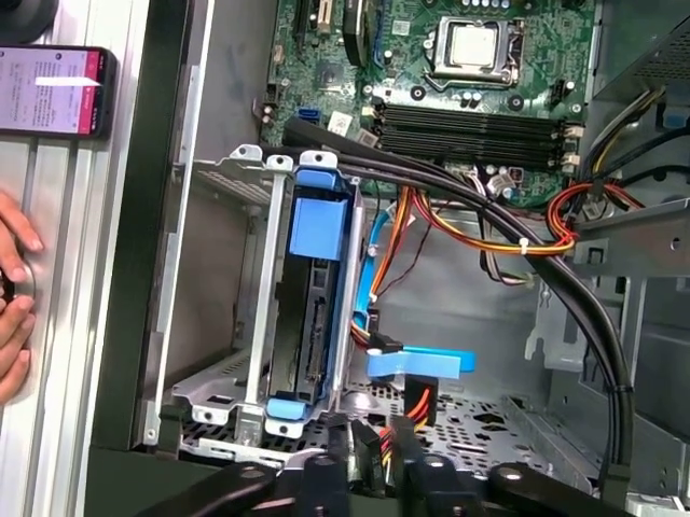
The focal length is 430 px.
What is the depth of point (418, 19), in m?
0.335
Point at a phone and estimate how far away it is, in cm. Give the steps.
Position in the image: (56, 88)
Endpoints: (58, 45), (58, 137)
Size in the image = 137 − 45 = 92 px
True size ≈ 8.1 cm
Depth = focal length × true size ÷ size in the image = 430 × 8.1 ÷ 92 = 37.9 cm
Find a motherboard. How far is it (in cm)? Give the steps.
Position in the image: (454, 83)
Endpoints: (262, 103), (585, 103)
Size in the image = 585 − 262 = 323 px
True size ≈ 24.8 cm
Depth = focal length × true size ÷ size in the image = 430 × 24.8 ÷ 323 = 33.0 cm
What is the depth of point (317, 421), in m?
0.205
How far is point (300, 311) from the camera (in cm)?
19.8
